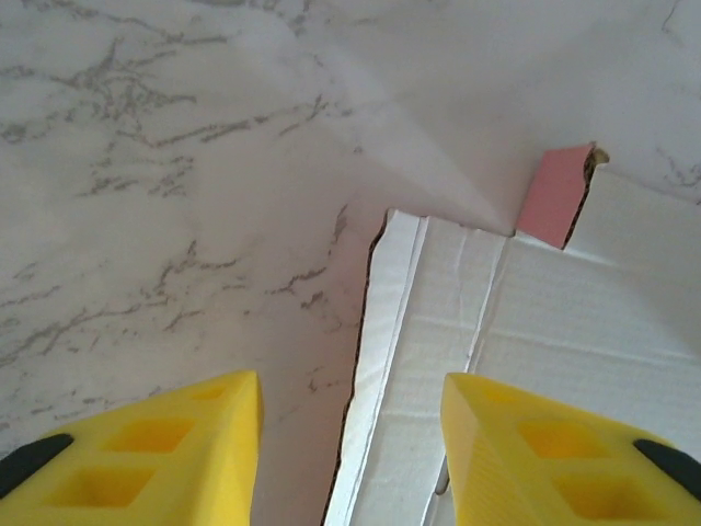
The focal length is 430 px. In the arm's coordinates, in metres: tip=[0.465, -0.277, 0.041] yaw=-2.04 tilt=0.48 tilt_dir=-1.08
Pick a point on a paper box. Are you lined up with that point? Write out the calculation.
Paper box: pixel (589, 326)
Where the gripper would land: (327, 356)
Offset right in the image ≈ 0.089 m
Offset up in the image ≈ 0.003 m
Image right, in the arm's axes = (cos(yaw), sin(yaw)) = (cos(-2.04), sin(-2.04)) = (-0.452, -0.892)
Image up, in the arm's axes = (-sin(yaw), cos(yaw)) = (0.892, -0.452)
Move = offset right × image right + offset up × image up = 0.089 × (-0.452, -0.892) + 0.003 × (0.892, -0.452) = (-0.038, -0.081) m
Target = tip + move = (0.465, -0.277) + (-0.038, -0.081) = (0.427, -0.358) m
Length of the move = √((-0.038)² + (-0.081)²) = 0.089 m
Lined up (within 0.02 m)? 0.089 ≥ 0.02, so no
